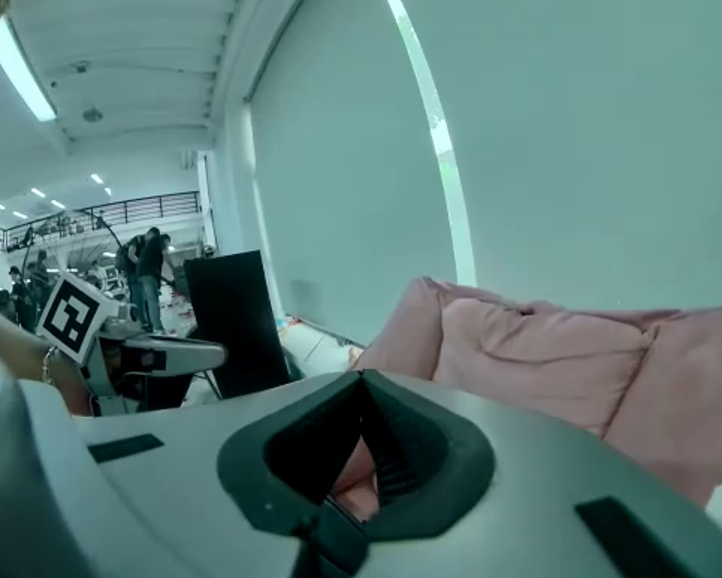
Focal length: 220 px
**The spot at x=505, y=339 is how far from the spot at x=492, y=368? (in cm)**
5.4 centimeters

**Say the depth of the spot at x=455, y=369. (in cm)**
42.8 centimeters

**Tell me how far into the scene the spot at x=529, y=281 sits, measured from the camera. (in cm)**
48.0 centimeters

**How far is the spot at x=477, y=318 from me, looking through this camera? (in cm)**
40.2 centimeters

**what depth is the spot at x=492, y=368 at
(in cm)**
34.8 centimeters

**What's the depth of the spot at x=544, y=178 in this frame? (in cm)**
38.2 centimeters

